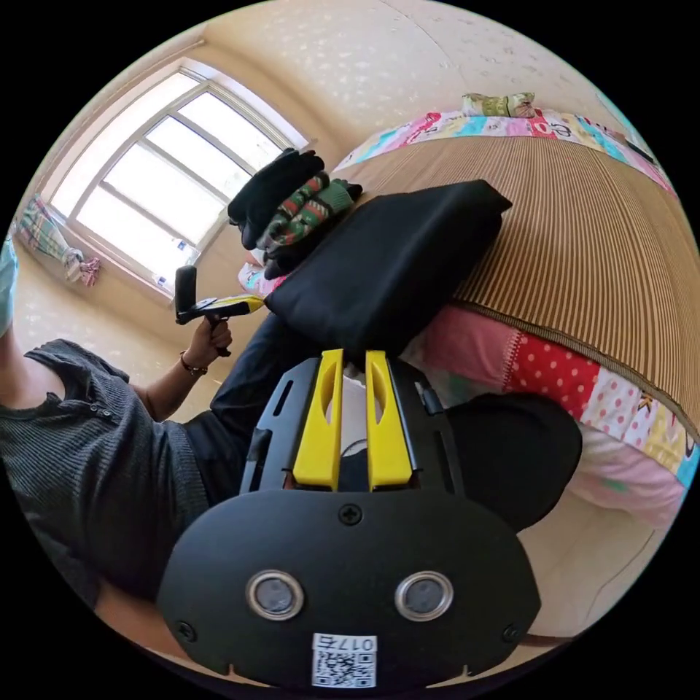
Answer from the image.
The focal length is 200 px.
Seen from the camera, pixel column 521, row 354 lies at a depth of 185 millimetres.
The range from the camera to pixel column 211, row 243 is 1260 millimetres.
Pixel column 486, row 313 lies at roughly 217 millimetres from the camera.
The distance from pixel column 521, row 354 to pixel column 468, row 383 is 79 millimetres.
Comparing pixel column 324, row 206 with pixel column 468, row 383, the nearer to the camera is pixel column 468, row 383.
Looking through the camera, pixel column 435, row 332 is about 266 millimetres away.
